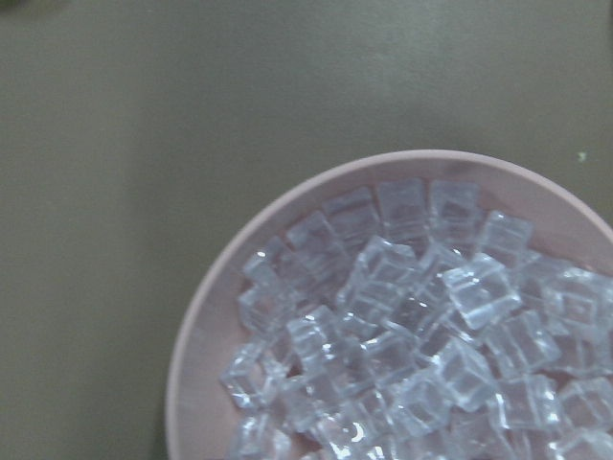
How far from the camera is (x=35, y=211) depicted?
10.35 inches

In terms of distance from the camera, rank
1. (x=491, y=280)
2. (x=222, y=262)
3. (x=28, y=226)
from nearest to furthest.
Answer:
(x=222, y=262) < (x=491, y=280) < (x=28, y=226)

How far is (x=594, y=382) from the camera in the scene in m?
0.195

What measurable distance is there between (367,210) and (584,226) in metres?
0.089

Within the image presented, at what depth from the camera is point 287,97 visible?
27.0 centimetres

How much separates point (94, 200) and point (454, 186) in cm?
20.4

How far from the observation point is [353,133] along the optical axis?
271 mm

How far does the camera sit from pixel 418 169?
0.186 meters

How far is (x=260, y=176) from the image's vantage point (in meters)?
0.268

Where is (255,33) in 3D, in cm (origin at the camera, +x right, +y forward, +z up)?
(-3.2, 27.0, 11.9)

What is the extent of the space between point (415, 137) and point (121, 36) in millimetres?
188

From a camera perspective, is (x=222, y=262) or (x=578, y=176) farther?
(x=578, y=176)

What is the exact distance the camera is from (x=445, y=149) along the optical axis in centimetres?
27.3

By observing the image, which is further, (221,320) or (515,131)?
(515,131)

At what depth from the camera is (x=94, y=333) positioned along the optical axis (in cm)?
26.3

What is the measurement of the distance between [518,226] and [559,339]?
0.055m

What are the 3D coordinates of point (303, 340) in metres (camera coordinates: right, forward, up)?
(-0.002, 0.223, -0.056)

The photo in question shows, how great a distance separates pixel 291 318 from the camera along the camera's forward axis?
223 millimetres

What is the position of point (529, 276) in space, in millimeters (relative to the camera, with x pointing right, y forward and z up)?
(101, 202, -22)

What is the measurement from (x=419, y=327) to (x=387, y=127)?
0.122m

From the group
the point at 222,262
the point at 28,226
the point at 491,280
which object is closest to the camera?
the point at 222,262

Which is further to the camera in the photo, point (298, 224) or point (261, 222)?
point (298, 224)

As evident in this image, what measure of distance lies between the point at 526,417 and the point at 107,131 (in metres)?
0.271
